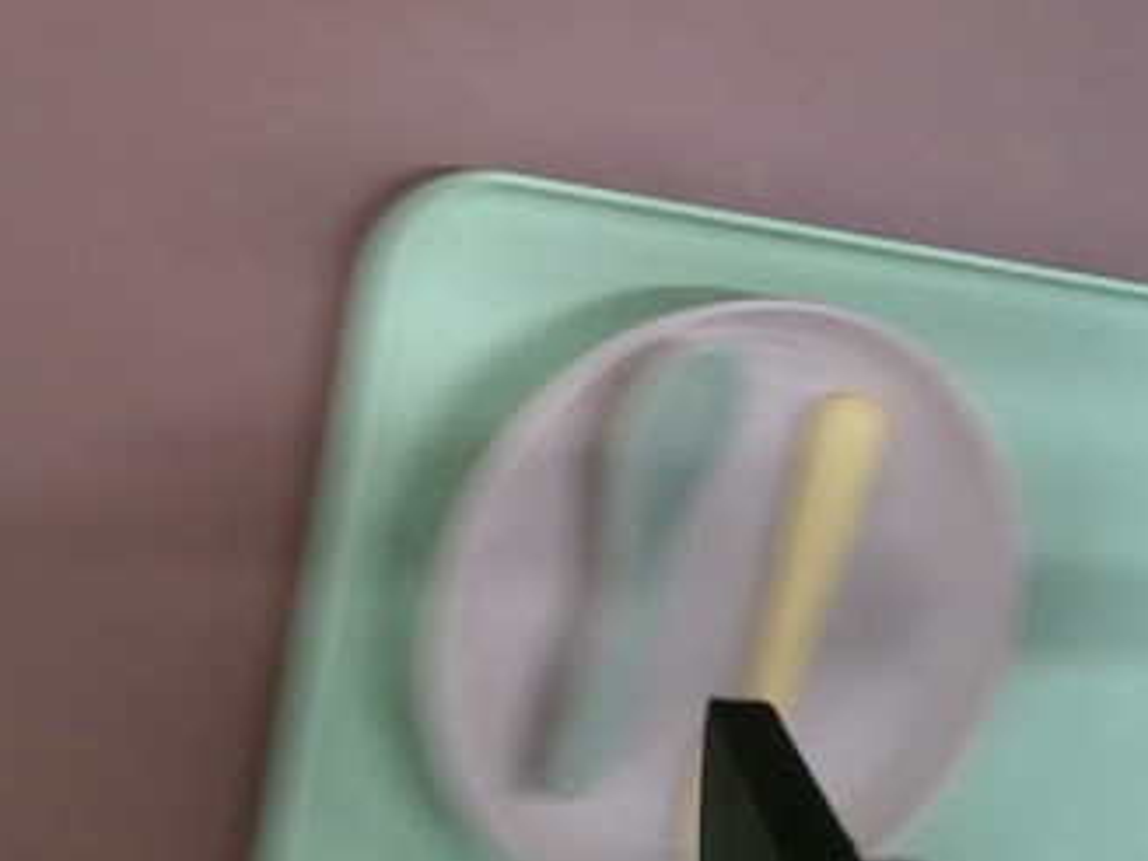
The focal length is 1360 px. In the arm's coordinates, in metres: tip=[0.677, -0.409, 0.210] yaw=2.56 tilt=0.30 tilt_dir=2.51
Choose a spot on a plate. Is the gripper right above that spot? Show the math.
Plate: pixel (918, 638)
Where the gripper would land: (115, 417)
Gap right in the picture ≈ 0.253 m
Gap up in the picture ≈ -0.093 m
Picture right, in the arm's axes = (cos(yaw), sin(yaw)) = (cos(2.56), sin(2.56)) = (-0.836, 0.549)
Picture up, in the arm's axes = (-sin(yaw), cos(yaw)) = (-0.549, -0.836)
Move = gap right · picture right + gap up · picture up = 0.253 · (-0.836, 0.549) + (-0.093) · (-0.549, -0.836) = (-0.160, 0.217) m
Goal = tip + move = (0.677, -0.409) + (-0.160, 0.217) = (0.517, -0.192) m
Length of the move = √((-0.160)² + 0.217²) = 0.270 m
Lined up (within 0.02 m)? 0.270 ≥ 0.02, so no
